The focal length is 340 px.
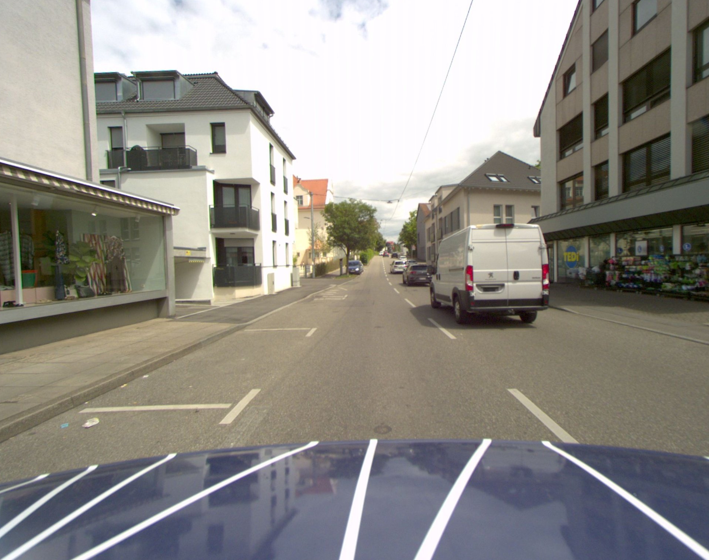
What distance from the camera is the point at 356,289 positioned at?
22882 mm

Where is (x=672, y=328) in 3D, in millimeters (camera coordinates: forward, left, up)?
(7774, -7798, -1186)

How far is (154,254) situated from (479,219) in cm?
2659

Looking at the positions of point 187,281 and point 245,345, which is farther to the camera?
point 187,281

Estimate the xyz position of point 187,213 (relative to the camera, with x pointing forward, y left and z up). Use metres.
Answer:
(17.01, 8.12, 3.32)

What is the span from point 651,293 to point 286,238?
19748mm

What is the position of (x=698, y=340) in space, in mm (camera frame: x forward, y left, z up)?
(6666, -7277, -1273)

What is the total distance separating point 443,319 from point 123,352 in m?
8.05

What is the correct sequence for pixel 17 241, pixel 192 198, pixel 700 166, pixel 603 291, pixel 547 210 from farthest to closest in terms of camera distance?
pixel 547 210, pixel 192 198, pixel 603 291, pixel 700 166, pixel 17 241

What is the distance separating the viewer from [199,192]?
55.4 ft

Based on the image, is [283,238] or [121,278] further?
[283,238]

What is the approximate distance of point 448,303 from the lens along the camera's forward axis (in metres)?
9.57

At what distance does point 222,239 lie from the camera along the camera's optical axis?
60.1 ft

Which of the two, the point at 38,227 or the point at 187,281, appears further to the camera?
the point at 187,281

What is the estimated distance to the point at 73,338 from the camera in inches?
297

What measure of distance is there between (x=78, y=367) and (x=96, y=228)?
5052mm

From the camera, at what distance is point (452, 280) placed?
9015 millimetres

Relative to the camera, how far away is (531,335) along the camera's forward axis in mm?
7599

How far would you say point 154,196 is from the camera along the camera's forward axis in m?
17.1

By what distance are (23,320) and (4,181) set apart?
235cm

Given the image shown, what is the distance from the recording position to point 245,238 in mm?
18673

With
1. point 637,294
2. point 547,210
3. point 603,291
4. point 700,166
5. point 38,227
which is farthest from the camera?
point 547,210

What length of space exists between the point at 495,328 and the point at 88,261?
32.7ft
